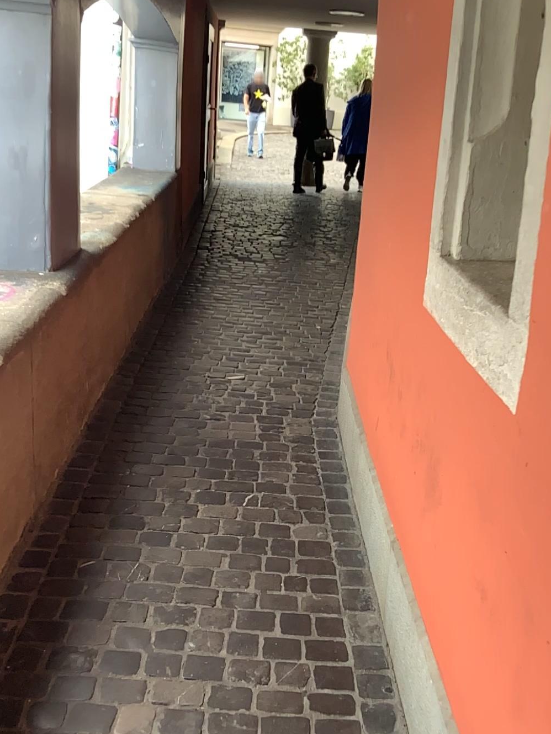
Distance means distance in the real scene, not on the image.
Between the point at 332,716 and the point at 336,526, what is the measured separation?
0.87 m

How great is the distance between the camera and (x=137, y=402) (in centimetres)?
363

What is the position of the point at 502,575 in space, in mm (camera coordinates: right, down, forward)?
(360, 333, 1383)

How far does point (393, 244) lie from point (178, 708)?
1.67 m

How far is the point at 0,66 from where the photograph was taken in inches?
115

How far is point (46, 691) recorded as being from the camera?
1918 mm

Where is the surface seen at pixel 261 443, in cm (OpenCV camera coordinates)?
(-5, 29, 331)

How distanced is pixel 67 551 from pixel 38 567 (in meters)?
0.11

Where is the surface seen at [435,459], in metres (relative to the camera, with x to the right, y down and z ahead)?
(0.35, 0.20, 1.92)

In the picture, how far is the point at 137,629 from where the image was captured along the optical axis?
2152mm

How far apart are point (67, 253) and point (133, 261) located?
1.14 m

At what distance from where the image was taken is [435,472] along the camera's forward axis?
1.90 m

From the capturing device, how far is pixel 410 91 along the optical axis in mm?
2459

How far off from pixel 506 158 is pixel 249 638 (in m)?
1.27

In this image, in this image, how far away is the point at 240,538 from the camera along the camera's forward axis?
261cm

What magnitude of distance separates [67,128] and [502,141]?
5.36 feet

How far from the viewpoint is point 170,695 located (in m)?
1.93

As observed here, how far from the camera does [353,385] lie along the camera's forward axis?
3.21 metres
